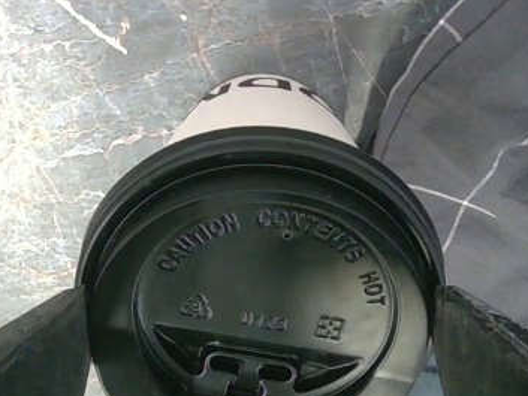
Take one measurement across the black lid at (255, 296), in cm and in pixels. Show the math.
Actual size ≈ 7.9 cm
Opposite edges: (79, 265), (429, 327)
Apparent size = √((429 − 79)² + (327 − 265)²) = 355 px
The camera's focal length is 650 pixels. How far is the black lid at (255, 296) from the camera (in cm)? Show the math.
Depth = focal length × actual size / apparent size = 650 × 7.9 / 355 = 14.5 cm
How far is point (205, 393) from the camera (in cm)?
15.5
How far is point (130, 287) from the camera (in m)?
0.143
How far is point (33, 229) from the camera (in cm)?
26.9
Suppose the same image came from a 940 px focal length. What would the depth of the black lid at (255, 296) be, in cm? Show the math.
Depth = focal length × actual size / apparent size = 940 × 7.9 / 355 = 20.9 cm
